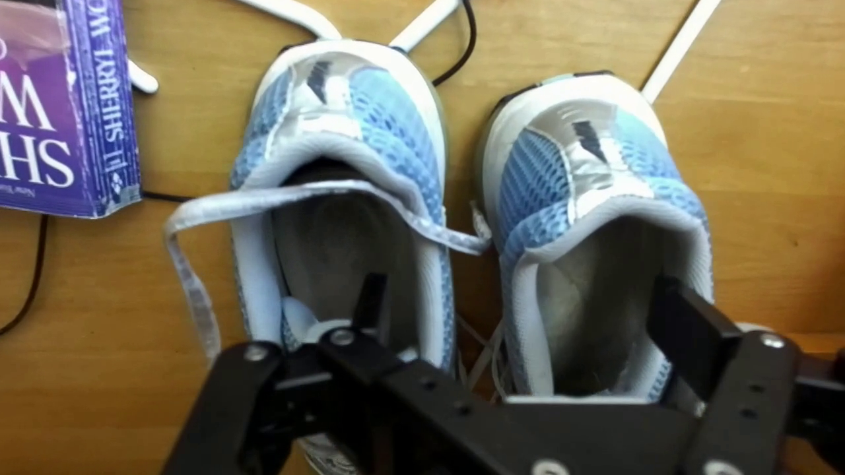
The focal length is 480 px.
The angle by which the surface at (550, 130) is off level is 87°.
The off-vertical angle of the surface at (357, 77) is 12°.
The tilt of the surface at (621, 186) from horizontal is 65°.
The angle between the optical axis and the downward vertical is 28°.
